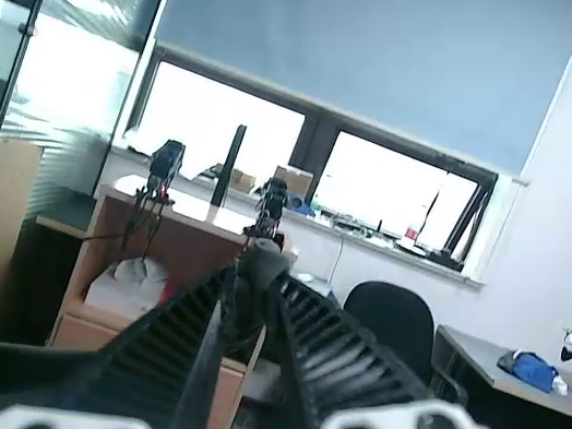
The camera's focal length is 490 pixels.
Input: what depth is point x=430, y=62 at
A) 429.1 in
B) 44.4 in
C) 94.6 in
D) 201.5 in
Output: C)
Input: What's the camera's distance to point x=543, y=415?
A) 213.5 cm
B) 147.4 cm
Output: A)
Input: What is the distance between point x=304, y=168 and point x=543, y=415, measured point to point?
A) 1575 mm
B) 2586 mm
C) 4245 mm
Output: A)
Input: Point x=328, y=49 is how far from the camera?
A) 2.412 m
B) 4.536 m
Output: A)
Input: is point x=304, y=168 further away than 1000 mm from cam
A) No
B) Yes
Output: B)
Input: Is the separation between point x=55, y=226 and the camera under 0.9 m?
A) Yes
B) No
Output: B)
